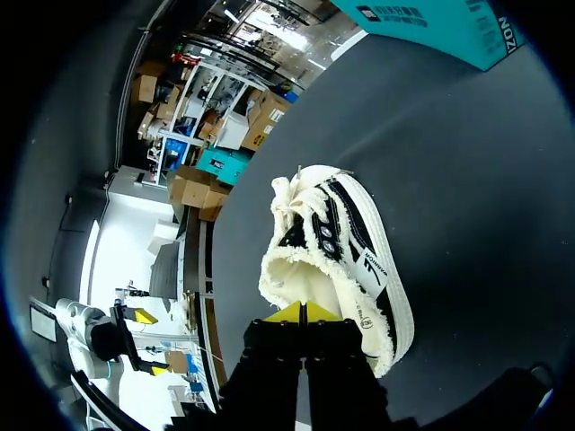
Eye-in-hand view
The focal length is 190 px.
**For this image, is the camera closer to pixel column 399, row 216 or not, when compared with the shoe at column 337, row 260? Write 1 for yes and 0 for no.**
0

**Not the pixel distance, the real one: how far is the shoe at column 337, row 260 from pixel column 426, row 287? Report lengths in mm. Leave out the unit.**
99

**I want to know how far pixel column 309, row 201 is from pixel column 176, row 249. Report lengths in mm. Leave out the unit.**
3085

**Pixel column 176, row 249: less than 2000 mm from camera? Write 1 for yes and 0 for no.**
0

